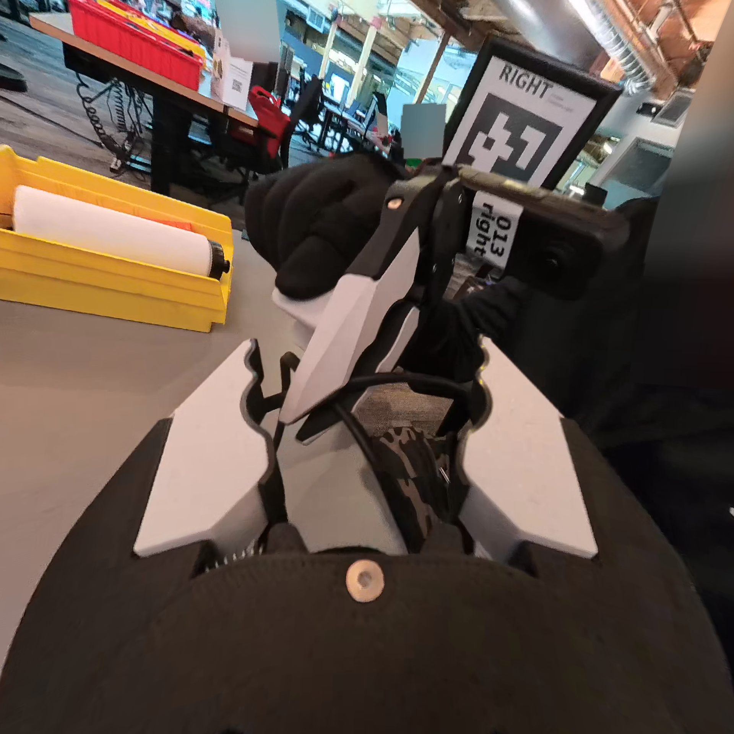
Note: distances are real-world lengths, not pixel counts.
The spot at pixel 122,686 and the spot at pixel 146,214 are 63.1 cm apart.
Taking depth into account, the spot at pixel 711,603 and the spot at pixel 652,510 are 6.3 cm apart.
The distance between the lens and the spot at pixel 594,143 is 480.5 cm.
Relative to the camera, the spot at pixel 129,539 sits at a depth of 5.8 cm.
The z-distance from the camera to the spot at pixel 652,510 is 26.3 cm.
